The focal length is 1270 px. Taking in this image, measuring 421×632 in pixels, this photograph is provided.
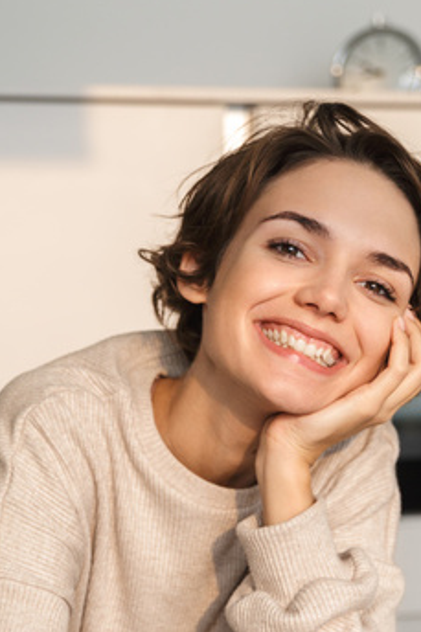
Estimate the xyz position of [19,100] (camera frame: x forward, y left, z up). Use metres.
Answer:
(2.52, 0.37, 0.42)

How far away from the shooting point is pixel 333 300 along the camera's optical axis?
1285 mm

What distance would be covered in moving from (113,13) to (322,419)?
1.78 metres

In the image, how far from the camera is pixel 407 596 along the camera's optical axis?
8.33 ft

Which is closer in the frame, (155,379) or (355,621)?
(355,621)

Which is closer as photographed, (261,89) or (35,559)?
(35,559)

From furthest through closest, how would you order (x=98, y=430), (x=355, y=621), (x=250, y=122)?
(x=250, y=122), (x=98, y=430), (x=355, y=621)

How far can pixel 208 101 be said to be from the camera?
259 centimetres

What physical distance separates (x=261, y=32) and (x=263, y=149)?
1.58 m

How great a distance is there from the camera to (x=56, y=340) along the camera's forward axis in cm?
250

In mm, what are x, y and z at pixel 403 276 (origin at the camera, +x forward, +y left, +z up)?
(1351, -205, 41)

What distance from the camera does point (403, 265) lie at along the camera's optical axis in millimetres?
1345

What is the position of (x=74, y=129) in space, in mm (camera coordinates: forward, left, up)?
(2533, 267, 364)

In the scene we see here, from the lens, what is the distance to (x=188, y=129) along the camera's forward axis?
2.58 meters

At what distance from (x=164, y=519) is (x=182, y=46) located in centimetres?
182

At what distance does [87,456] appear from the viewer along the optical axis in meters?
1.28

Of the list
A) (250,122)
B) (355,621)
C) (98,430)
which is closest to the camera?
(355,621)

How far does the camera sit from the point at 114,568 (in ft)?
4.29

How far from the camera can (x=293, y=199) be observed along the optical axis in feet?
4.52

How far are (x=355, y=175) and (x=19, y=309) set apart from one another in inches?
48.1

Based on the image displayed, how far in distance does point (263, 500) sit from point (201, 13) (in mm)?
1946

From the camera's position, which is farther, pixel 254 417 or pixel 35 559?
pixel 254 417

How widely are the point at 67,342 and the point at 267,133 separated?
1080mm
